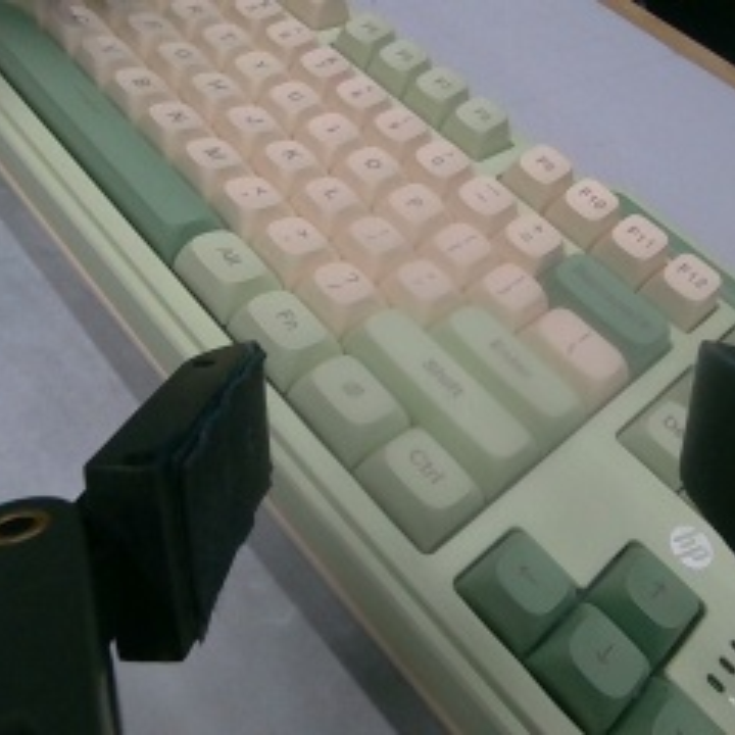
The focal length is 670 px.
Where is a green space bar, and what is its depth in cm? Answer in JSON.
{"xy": [142, 185], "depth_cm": 16.8}
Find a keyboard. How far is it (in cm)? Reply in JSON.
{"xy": [301, 200], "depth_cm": 18.2}
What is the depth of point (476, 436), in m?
0.143
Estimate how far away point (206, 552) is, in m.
0.075
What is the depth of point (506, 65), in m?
0.335
